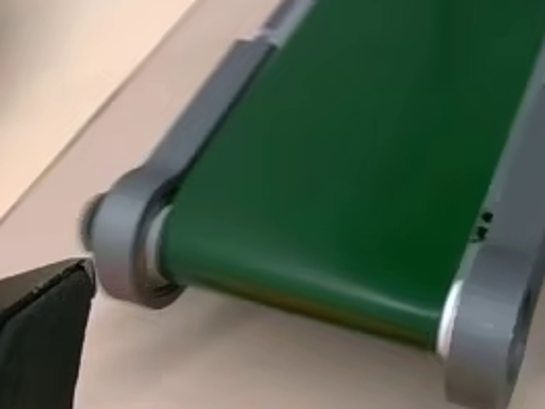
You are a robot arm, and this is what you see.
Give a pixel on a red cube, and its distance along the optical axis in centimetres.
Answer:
I don't see the red cube anywhere in the frame.
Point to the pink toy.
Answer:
I can't answer that: there isn't a pink toy in the photo.
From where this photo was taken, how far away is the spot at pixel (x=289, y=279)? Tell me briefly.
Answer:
The depth is 20.1 centimeters.
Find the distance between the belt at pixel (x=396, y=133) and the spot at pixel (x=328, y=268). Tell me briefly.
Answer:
4.8 centimeters
